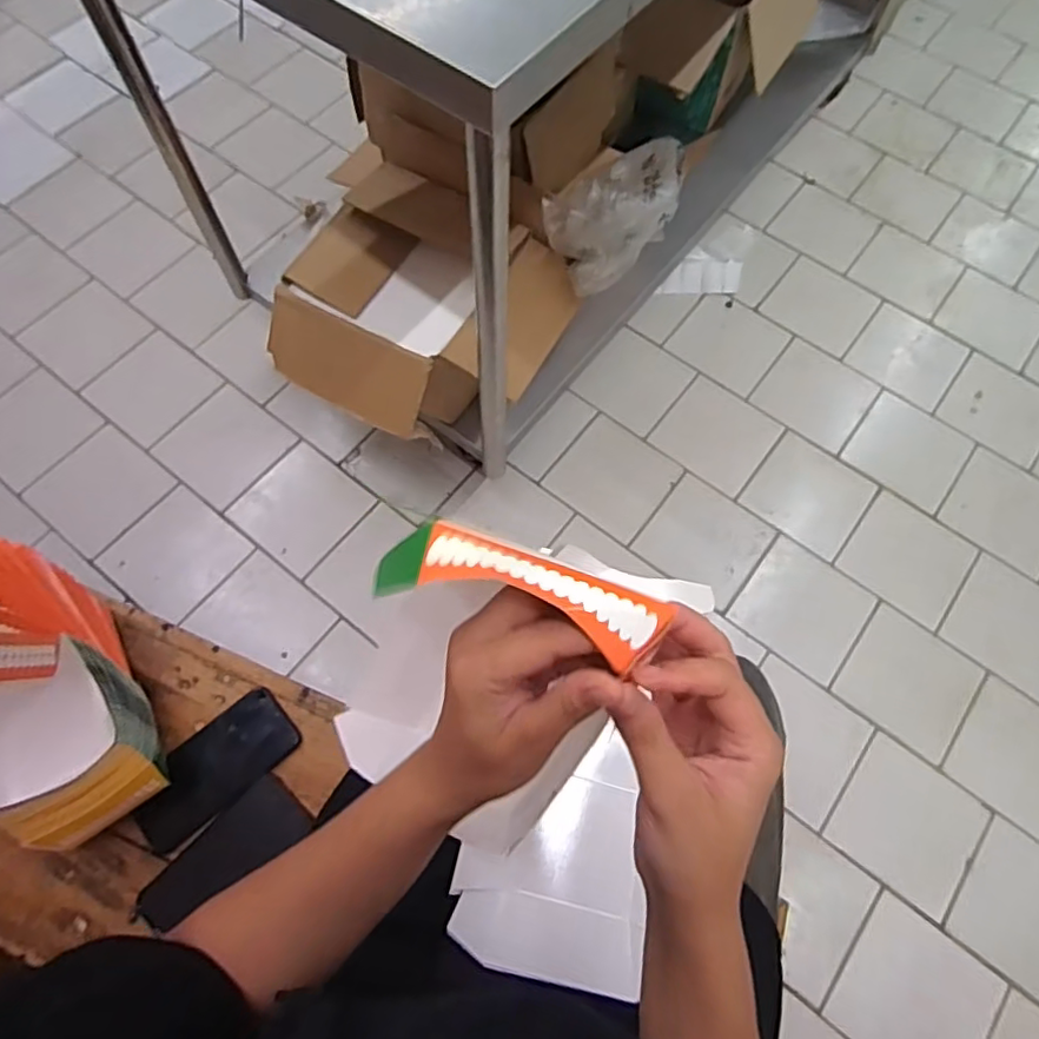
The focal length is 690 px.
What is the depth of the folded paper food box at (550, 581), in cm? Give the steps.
Opposite edges: (382, 556), (657, 644)
Actual span: about 11.4 cm
Span in the image = sqrt((657 - 382)^2 + (644 - 556)^2) = 289 px
Depth = focal length * actual span / span in the image = 690 * 11.4 / 289 = 27.2 cm
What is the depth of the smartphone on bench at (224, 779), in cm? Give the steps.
Opposite edges: (139, 829), (286, 712)
Actual span: about 18.0 cm
Span in the image = sqrt((286 - 139)^2 + (829 - 712)^2) = 188 px
Depth = focal length * actual span / span in the image = 690 * 18.0 / 188 = 66.1 cm
